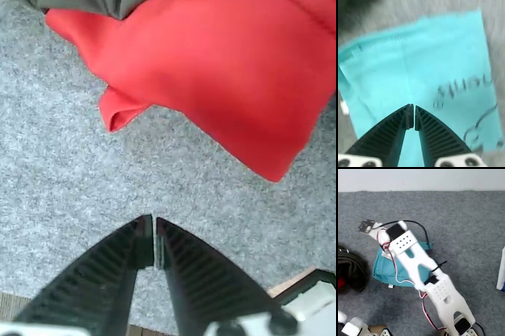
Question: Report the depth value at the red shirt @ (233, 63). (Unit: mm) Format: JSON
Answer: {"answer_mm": 116}

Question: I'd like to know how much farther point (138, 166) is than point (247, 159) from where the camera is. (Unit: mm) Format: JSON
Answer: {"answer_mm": 68}

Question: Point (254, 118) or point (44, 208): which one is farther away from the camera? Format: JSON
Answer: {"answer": "point (44, 208)"}

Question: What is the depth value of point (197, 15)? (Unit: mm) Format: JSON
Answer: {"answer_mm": 117}

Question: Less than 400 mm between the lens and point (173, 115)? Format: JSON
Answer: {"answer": true}

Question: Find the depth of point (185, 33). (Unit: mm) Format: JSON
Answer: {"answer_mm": 121}

